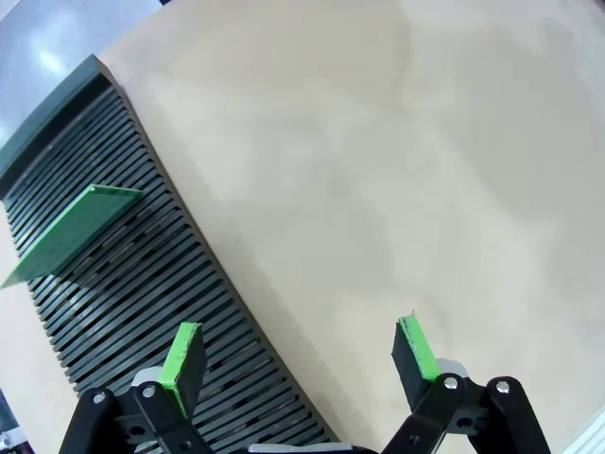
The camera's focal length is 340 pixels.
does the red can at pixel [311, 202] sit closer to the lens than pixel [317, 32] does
Red can not visible.
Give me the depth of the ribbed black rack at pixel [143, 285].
0.236 metres.
